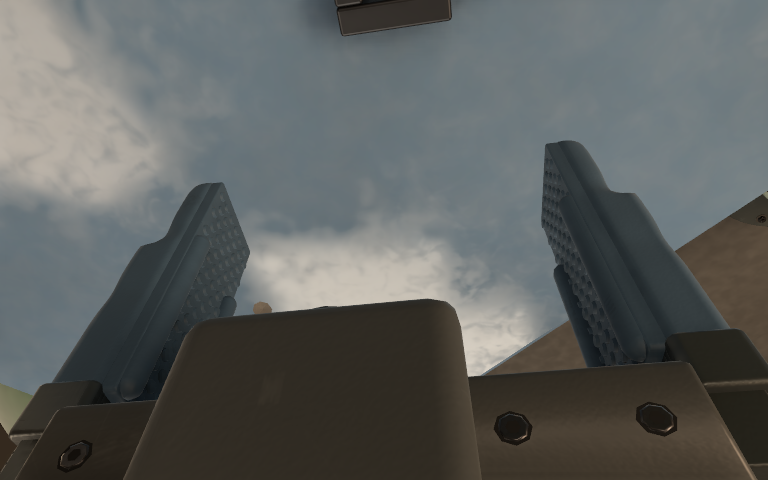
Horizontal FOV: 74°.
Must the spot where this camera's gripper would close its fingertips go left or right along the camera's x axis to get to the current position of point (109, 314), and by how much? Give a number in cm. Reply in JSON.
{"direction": "left", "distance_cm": 6.0}

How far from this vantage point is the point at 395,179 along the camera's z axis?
52.9 cm

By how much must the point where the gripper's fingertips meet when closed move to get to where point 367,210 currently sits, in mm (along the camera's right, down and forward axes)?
(-18, -20, 397)

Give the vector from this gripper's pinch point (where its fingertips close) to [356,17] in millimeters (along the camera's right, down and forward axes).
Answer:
(-22, -164, 246)

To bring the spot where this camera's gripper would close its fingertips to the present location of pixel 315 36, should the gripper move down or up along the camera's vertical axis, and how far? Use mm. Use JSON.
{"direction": "up", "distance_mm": 164}

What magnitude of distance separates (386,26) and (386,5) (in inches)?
0.62

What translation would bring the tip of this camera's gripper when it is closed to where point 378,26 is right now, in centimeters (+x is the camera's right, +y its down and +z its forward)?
(-0.5, -15.8, 24.9)

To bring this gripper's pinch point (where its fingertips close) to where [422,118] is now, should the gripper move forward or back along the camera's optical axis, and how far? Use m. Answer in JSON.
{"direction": "forward", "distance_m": 0.328}

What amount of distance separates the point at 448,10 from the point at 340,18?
3.35 inches

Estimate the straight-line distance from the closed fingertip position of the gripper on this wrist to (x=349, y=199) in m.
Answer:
0.391

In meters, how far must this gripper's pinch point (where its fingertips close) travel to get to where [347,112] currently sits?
0.346

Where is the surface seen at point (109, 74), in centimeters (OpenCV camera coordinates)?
(-25.1, -15.1, 46.8)

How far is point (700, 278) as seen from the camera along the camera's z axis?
1534mm

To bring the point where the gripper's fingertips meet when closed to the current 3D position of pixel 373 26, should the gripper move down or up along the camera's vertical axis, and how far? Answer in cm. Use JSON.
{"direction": "up", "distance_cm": 15.8}

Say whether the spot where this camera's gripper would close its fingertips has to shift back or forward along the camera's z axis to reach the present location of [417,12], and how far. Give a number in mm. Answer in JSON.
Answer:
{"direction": "forward", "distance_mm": 242}

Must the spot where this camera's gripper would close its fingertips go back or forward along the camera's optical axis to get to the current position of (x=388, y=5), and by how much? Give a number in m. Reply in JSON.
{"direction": "forward", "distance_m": 0.239}

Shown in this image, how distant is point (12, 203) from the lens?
56.3cm

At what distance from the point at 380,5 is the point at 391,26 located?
0.059 feet

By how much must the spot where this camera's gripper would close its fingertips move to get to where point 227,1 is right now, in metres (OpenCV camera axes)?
(-0.131, -0.187, 0.267)

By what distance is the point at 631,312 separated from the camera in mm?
92
